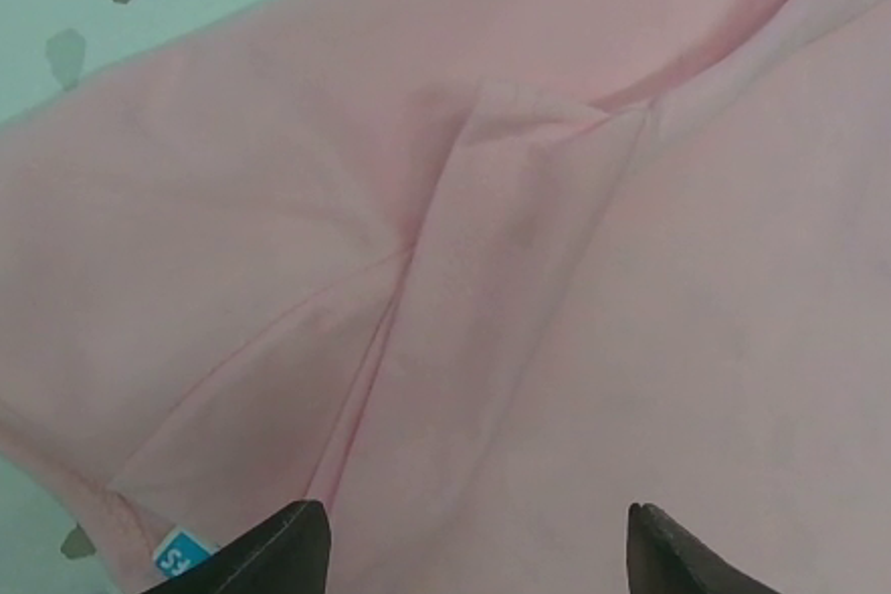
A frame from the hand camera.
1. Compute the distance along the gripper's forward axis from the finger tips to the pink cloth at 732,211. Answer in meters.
0.138m
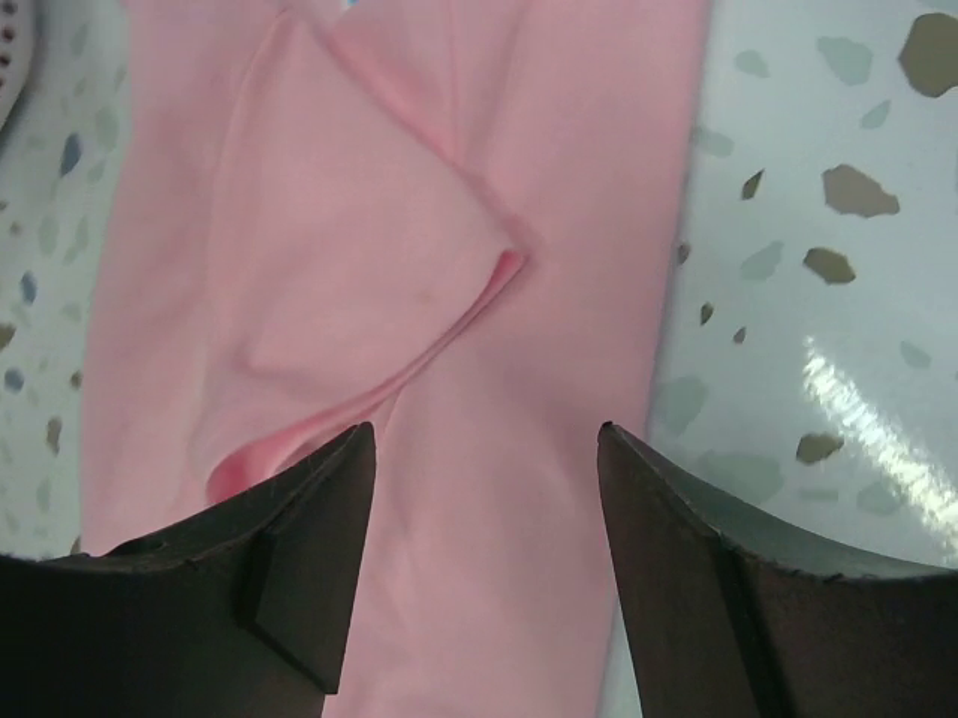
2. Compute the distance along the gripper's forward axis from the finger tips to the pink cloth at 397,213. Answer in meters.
0.099m
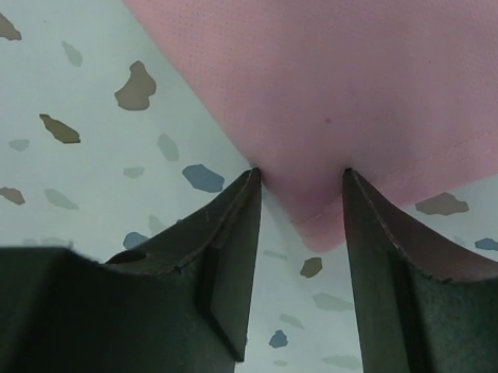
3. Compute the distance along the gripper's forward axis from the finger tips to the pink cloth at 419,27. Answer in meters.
0.017m
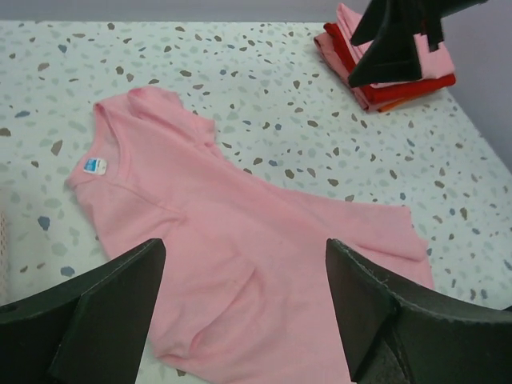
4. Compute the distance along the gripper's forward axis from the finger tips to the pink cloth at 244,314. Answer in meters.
0.069m
